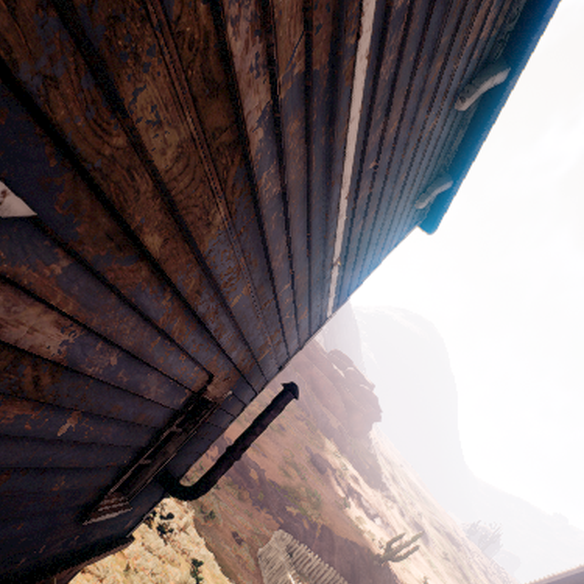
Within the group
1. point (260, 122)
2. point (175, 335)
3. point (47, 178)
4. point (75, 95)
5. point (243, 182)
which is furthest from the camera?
point (175, 335)

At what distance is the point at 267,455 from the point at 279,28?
1017 inches

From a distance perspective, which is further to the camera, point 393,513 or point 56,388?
point 393,513

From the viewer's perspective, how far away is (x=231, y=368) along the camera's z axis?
4.73m

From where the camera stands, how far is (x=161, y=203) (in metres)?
2.11

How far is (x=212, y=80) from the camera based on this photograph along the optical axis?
1897 mm

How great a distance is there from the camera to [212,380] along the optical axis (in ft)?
14.3

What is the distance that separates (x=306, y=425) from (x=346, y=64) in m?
36.5

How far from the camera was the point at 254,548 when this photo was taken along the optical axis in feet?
51.8

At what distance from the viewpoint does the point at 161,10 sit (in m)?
1.53

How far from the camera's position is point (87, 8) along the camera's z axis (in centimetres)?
132

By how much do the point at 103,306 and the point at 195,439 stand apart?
3.76 metres

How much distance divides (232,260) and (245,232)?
0.19 meters

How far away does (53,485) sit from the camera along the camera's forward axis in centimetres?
310

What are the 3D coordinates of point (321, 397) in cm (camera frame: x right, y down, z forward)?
(279, 1042, 4733)

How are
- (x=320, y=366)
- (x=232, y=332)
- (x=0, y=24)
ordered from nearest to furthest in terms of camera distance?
1. (x=0, y=24)
2. (x=232, y=332)
3. (x=320, y=366)

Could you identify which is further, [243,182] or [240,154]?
[243,182]

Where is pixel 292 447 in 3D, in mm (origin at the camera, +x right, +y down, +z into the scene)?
(-41, 9762, 29960)

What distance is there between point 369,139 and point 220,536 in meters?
13.6

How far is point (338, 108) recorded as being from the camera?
284 centimetres

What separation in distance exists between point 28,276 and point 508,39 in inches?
176

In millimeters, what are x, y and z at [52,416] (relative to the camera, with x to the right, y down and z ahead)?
(-1262, 660, 2516)

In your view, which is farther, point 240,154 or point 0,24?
point 240,154
